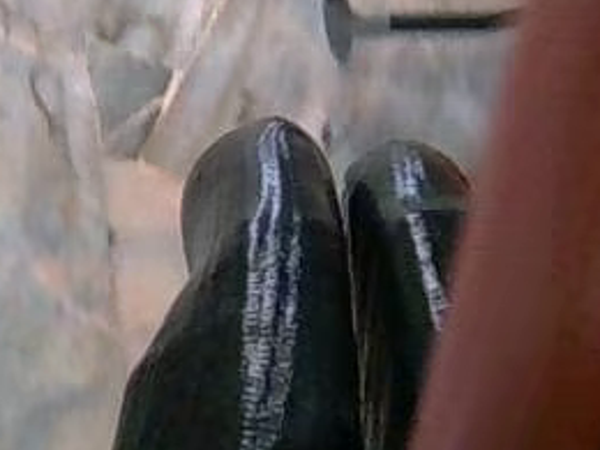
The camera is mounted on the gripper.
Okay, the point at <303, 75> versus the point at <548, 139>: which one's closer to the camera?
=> the point at <548, 139>
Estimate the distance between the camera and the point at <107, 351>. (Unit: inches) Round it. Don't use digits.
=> thirty-two inches
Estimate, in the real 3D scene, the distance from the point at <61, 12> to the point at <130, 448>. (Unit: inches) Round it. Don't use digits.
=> thirty-four inches
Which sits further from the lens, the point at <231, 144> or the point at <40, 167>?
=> the point at <40, 167>
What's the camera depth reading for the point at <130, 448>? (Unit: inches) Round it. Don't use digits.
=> three inches
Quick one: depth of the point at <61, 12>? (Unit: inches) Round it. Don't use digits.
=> thirty-five inches
